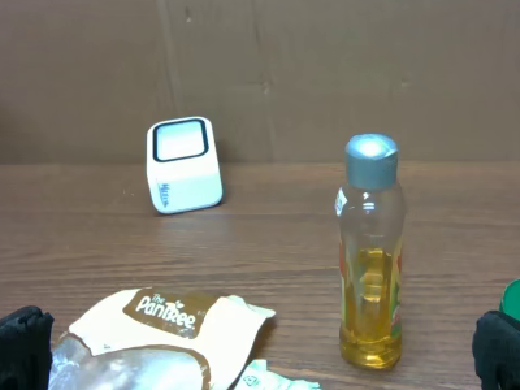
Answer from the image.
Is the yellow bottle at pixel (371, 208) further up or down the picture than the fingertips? Up
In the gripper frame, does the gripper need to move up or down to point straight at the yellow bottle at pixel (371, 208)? down
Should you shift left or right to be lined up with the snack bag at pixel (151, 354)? left
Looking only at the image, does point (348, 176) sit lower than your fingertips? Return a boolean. False
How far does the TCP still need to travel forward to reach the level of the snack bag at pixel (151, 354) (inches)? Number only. 6.0
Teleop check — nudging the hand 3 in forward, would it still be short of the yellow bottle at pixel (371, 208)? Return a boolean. True
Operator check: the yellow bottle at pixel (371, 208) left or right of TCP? right
